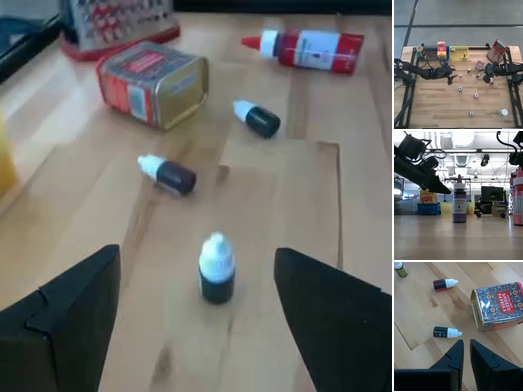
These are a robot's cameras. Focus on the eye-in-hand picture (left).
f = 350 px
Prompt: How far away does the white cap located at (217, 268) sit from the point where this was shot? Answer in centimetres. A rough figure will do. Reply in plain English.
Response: Approximately 17 centimetres.

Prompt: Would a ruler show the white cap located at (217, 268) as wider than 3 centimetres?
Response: no

